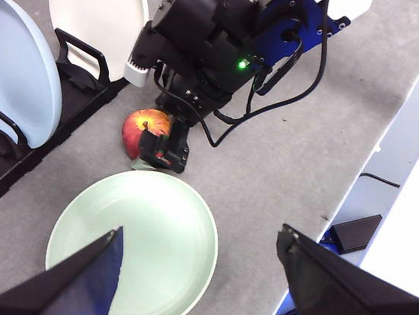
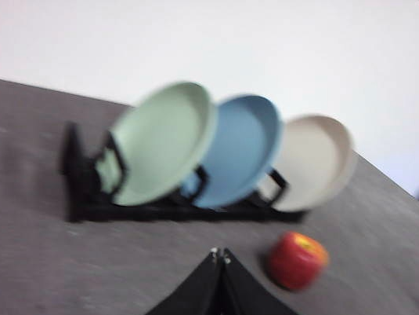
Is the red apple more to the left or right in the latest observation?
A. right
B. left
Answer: A. right
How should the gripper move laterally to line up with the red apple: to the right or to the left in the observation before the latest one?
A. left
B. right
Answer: A. left
